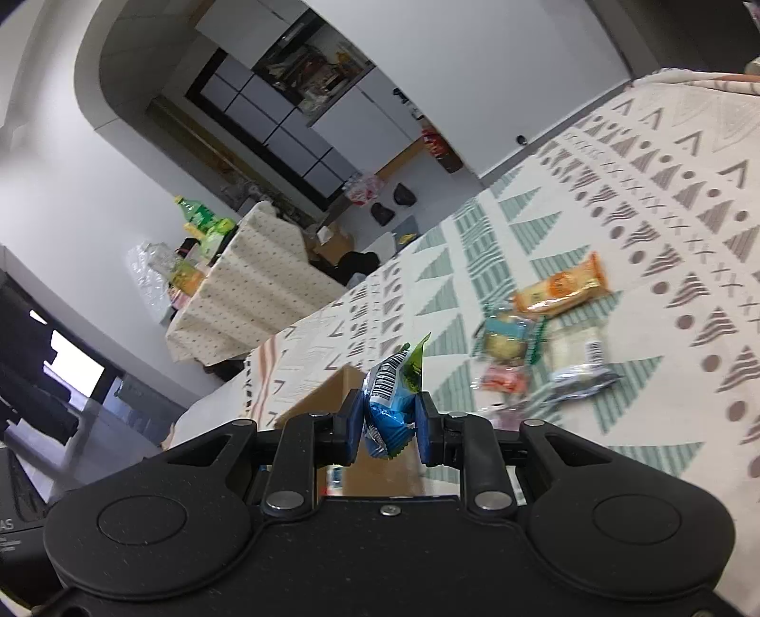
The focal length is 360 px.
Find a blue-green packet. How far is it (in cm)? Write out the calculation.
Pixel: (394, 380)
Edge pixels: (361, 389), (416, 397)
Span in the image = sqrt((416 - 361)**2 + (397 - 389)**2) = 56 px
True span ~ 2.1 cm
Depth = focal length * true span / span in the image = 360 * 2.1 / 56 = 13.5 cm
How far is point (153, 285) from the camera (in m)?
1.621
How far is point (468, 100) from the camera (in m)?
1.239
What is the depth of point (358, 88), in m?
2.195
